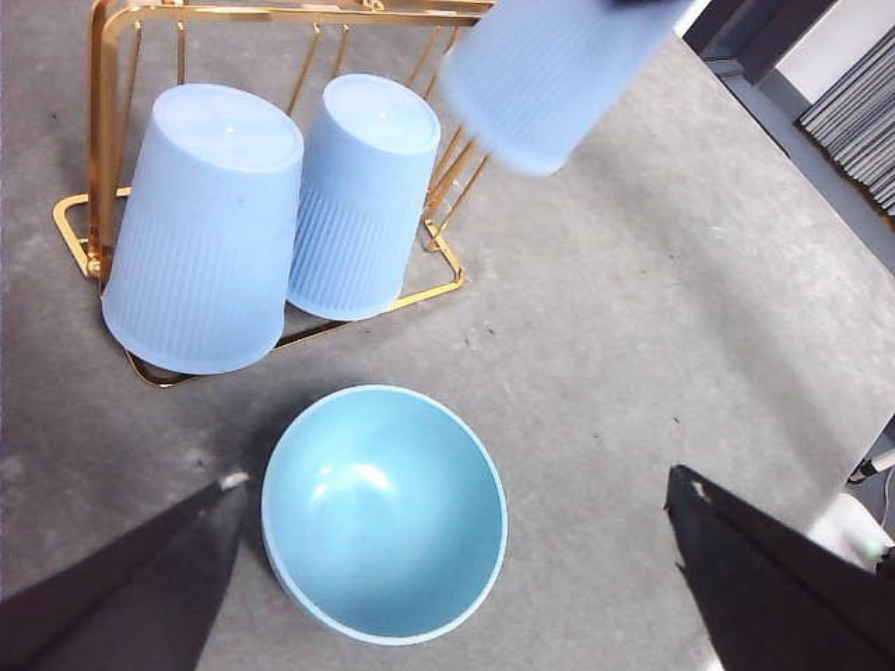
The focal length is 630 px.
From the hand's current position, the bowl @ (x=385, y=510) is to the left.
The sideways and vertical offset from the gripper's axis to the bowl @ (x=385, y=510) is 40 millimeters left and 136 millimeters down.
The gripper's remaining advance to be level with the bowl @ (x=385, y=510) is 181 millimeters.
